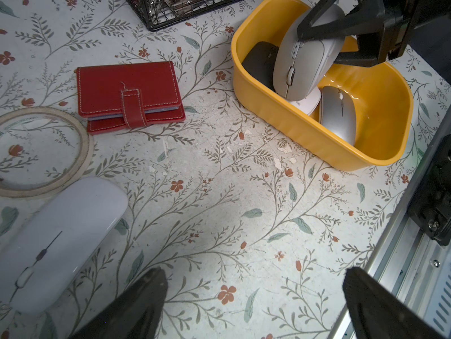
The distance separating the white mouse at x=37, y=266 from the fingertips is 186 millimeters.
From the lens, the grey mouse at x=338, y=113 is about 272 millimeters away.
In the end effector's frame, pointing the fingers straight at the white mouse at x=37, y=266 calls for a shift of 175 millimeters left and 47 millimeters down.
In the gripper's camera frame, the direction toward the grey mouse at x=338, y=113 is up.
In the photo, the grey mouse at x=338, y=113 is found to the right of the gripper.
